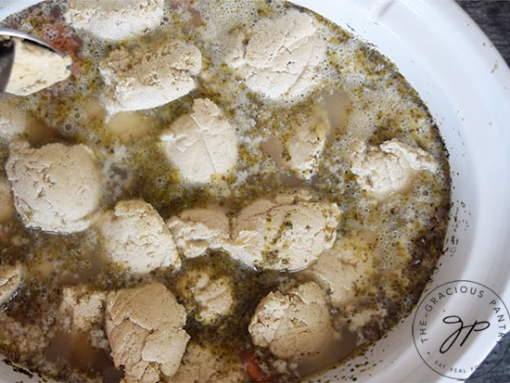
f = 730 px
**Tell me the distance between the pale dumpling dough near 284,231 and the spot at 189,20. No need to be exact. Use a full sentence.**
The pale dumpling dough near 284,231 and the spot at 189,20 are 122 millimetres apart.

**Please report the distance between the lens and the pale dumpling dough near 284,231. No need to be exact. Use a full sentence.**
From the look of it, the pale dumpling dough near 284,231 is 383 millimetres from the camera.

**The spot at 172,33 from the spot at 202,21, distance? No need to be exact. Use a full sentence.**
The estimated distance from the spot at 202,21 to the spot at 172,33 is 17 millimetres.

**So is the spot at 202,21 further from the camera than 200 millimetres, would you say?**
Yes.

**how far away is the spot at 172,33 from the camera in this shot
No need to be exact. Use a full sentence.**
In this image, the depth of the spot at 172,33 is roughly 389 millimetres.

**Would you say the spot at 390,64 sits under 270 millimetres away from the camera?**
No.

**What depth does the camera see the spot at 189,20 at? No need to be exact. Use a full sentence.**
In this image, the depth of the spot at 189,20 is roughly 389 millimetres.

